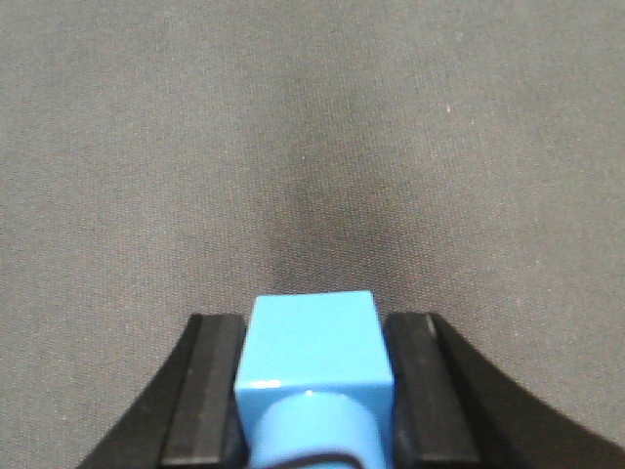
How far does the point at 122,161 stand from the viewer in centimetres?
30.2

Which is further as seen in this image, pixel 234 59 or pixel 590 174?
pixel 234 59

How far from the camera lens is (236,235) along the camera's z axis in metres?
0.29

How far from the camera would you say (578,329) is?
10.17 inches

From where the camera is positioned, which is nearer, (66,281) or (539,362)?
(539,362)

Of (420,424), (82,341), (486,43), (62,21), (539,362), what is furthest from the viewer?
(62,21)

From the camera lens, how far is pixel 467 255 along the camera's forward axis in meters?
0.27

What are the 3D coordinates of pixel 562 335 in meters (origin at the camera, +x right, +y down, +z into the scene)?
(0.132, 0.062, 0.258)

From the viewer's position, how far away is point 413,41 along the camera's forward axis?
30.8cm

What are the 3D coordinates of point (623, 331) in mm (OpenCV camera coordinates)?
(164, 60, 256)

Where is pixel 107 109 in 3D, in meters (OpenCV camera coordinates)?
(-0.131, -0.070, 0.312)

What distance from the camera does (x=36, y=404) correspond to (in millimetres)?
270

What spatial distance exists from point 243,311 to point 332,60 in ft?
0.54

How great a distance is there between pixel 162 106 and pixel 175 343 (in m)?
0.15

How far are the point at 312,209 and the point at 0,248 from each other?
0.19 metres

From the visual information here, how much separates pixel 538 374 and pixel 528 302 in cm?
3.7

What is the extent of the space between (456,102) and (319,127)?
85 mm

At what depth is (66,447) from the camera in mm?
264

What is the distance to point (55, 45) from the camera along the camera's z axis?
327mm

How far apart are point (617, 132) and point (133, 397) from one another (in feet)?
1.03

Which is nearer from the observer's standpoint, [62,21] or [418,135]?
[418,135]

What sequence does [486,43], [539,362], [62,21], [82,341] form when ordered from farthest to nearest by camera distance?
[62,21], [486,43], [82,341], [539,362]

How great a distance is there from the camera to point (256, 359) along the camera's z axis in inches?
3.42
